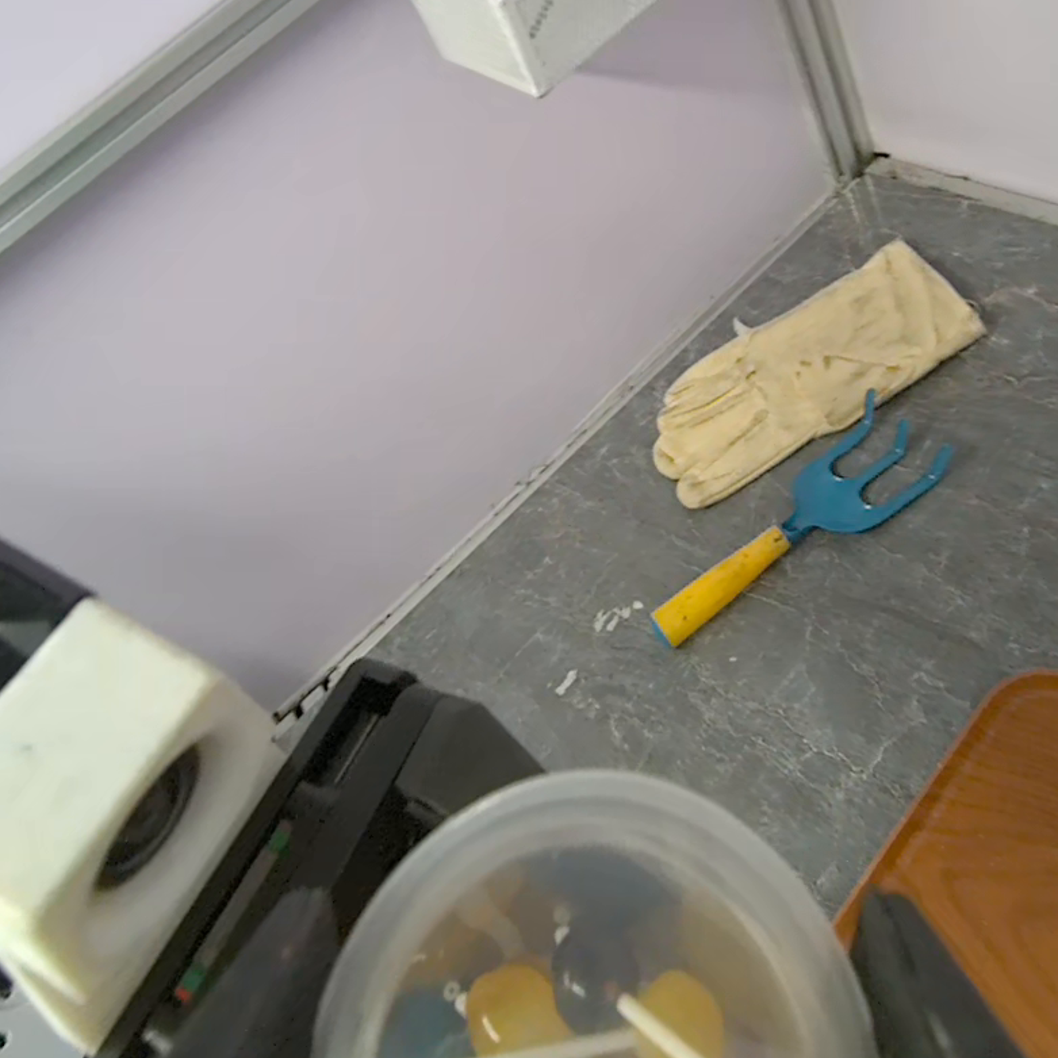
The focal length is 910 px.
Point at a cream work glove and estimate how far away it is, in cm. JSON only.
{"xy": [808, 383], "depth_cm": 67.0}
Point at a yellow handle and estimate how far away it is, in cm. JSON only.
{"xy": [727, 587], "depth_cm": 58.8}
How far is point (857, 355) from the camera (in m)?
0.67
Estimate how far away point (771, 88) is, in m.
0.79
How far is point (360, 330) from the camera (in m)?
0.68
